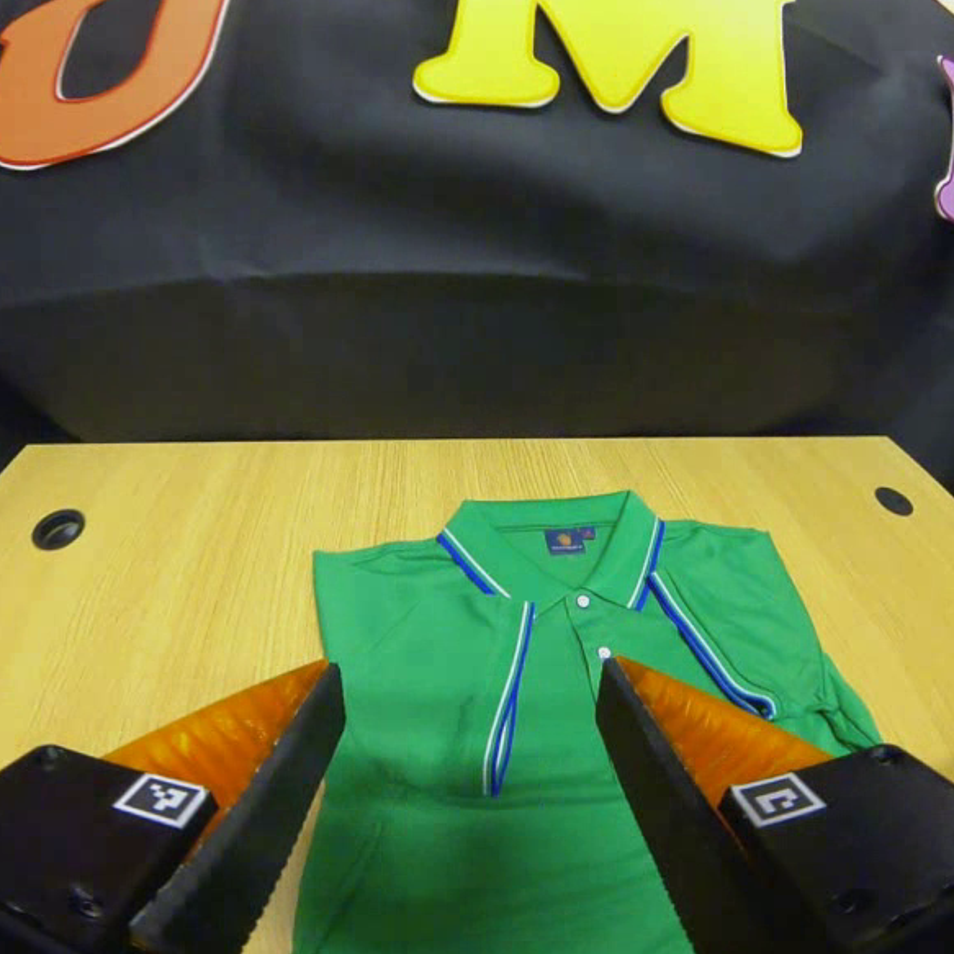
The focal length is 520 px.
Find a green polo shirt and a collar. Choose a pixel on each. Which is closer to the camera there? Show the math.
Green polo shirt: pixel (475, 707), depth ≈ 26.0 cm
Collar: pixel (511, 573), depth ≈ 34.9 cm
Comparison: 26.0 < 34.9
Closer to the camera: green polo shirt
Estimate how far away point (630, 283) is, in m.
0.412
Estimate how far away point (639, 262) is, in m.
0.399
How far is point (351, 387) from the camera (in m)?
0.449
